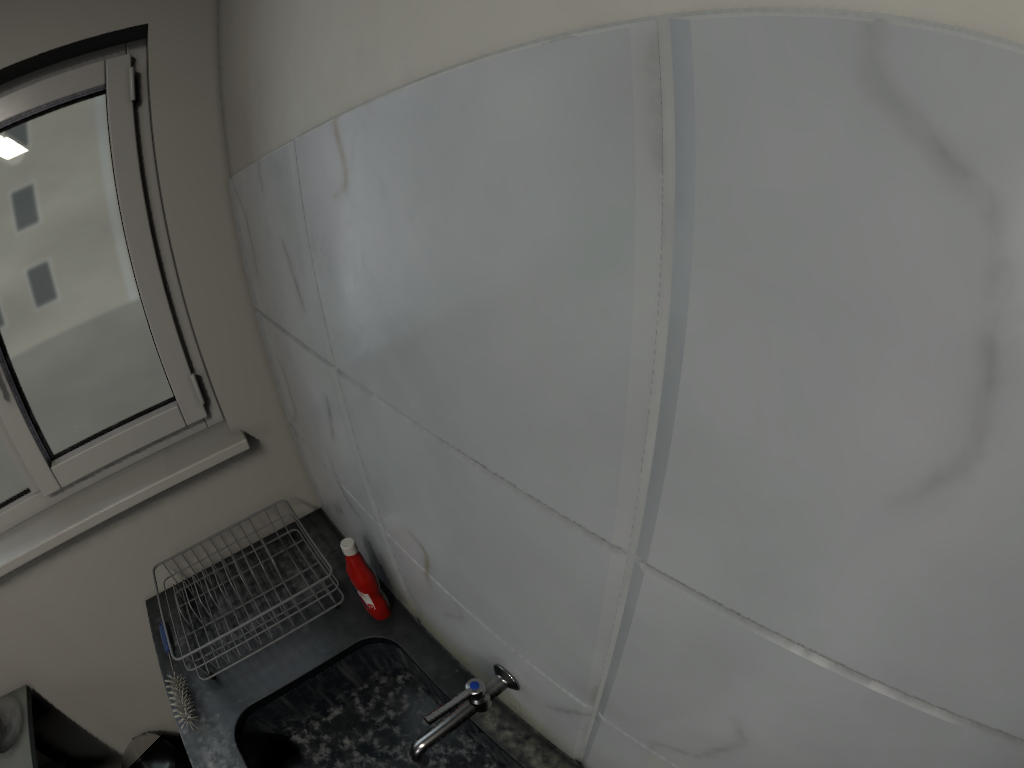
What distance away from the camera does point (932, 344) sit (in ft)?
0.35

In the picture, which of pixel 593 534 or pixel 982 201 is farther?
pixel 593 534

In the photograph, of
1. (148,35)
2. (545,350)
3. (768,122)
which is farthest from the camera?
(148,35)

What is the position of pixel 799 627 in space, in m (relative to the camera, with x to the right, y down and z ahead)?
(0.159, 0.134, 0.184)

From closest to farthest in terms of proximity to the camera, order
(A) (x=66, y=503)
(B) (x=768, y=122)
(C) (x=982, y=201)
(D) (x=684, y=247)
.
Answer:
(C) (x=982, y=201), (B) (x=768, y=122), (D) (x=684, y=247), (A) (x=66, y=503)

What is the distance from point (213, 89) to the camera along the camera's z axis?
0.64 meters

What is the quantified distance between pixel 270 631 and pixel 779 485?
104.5cm

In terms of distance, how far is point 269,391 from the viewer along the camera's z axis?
0.97 m

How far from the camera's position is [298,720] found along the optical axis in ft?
2.38

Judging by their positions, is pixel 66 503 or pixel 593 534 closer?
pixel 593 534

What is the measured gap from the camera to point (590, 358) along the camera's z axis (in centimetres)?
23.2

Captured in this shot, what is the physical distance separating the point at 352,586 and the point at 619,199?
1.02m

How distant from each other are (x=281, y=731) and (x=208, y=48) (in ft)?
4.91

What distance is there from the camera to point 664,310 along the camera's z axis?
0.19 metres

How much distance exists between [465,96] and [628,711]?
21.14 inches

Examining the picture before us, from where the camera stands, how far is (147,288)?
28.90 inches

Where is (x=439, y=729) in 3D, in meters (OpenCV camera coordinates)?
(-0.102, 0.486, 0.490)

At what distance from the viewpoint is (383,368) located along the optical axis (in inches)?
17.12

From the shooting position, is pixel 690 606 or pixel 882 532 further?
pixel 690 606

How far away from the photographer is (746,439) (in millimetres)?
180

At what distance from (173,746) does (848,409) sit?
6.104 ft

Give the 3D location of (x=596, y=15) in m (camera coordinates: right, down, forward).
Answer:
(0.038, -0.166, 0.150)

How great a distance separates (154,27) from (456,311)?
3.207ft
